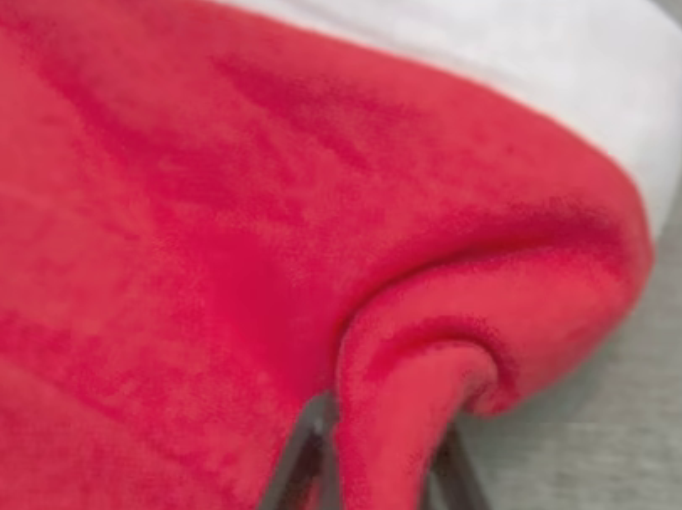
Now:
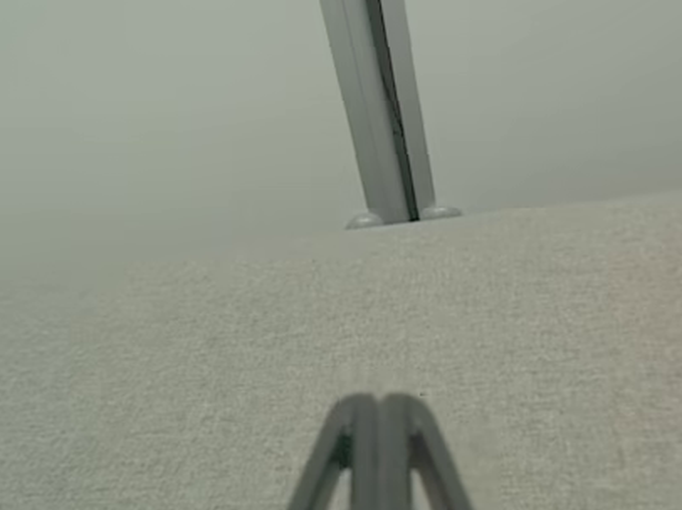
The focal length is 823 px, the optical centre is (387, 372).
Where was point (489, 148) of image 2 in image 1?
out of view
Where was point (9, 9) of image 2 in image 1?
out of view
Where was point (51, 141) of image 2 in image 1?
out of view
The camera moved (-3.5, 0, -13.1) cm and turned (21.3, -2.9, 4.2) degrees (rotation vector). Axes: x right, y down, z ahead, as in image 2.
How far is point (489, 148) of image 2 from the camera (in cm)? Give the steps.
Same point in image 1: out of view, so can't triangulate
Estimated depth ≈ 72.6 cm
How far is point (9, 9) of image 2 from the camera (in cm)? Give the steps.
Same point in image 1: out of view, so can't triangulate
Estimated depth ≈ 70.1 cm
